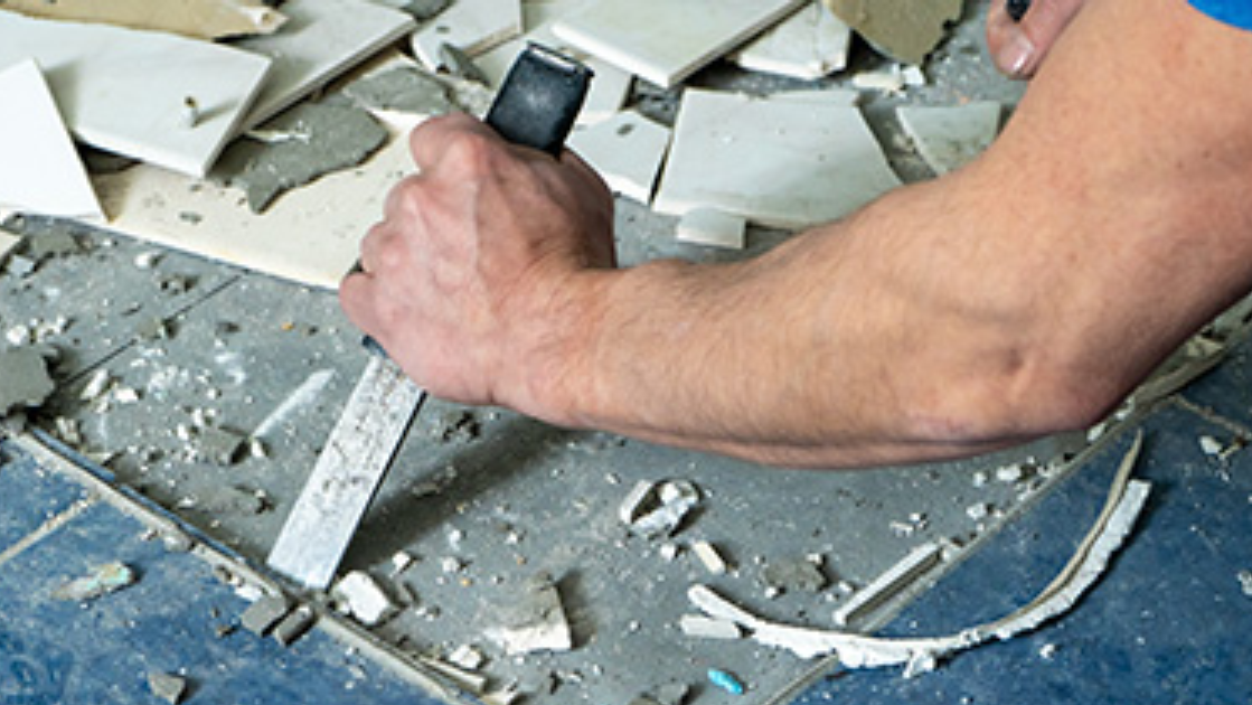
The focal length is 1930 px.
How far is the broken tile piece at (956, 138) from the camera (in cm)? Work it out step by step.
Edge pixels: (896, 118), (1005, 111)
True size ≈ 16.4 cm
Size in pixels = √((1005 - 896)² + (118 - 111)²) = 109 px
Depth = focal length × true size / size in pixels = 1930 × 16.4 / 109 = 290.4 cm
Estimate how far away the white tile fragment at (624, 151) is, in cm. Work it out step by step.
Edge pixels: (575, 128), (661, 170)
True size ≈ 14.2 cm
Size in pixels = √((661 - 575)² + (170 - 128)²) = 96 px
Depth = focal length × true size / size in pixels = 1930 × 14.2 / 96 = 285.5 cm
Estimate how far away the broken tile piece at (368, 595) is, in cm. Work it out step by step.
Edge pixels: (342, 575), (388, 620)
True size ≈ 7.2 cm
Size in pixels = √((388 - 342)² + (620 - 575)²) = 64 px
Depth = focal length × true size / size in pixels = 1930 × 7.2 / 64 = 217.1 cm
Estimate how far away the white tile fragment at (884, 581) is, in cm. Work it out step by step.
Edge pixels: (832, 620), (946, 542)
True size ≈ 15.6 cm
Size in pixels = √((946 - 832)² + (620 - 542)²) = 138 px
Depth = focal length × true size / size in pixels = 1930 × 15.6 / 138 = 218.2 cm
